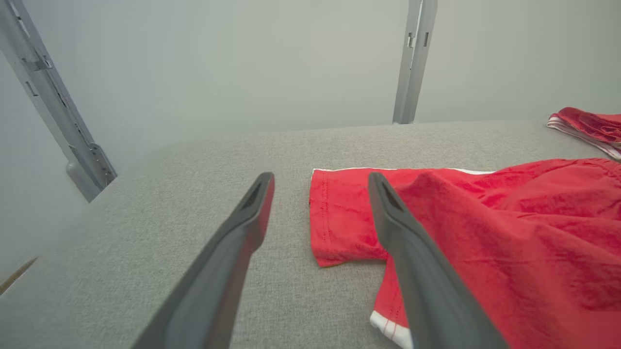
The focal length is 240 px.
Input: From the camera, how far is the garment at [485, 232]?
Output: 0.149 m.
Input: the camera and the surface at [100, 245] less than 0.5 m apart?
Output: Yes.
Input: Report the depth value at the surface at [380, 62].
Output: 0.661 m.
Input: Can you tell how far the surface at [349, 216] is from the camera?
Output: 0.233 m.
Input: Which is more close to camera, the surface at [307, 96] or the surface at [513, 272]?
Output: The surface at [513, 272].
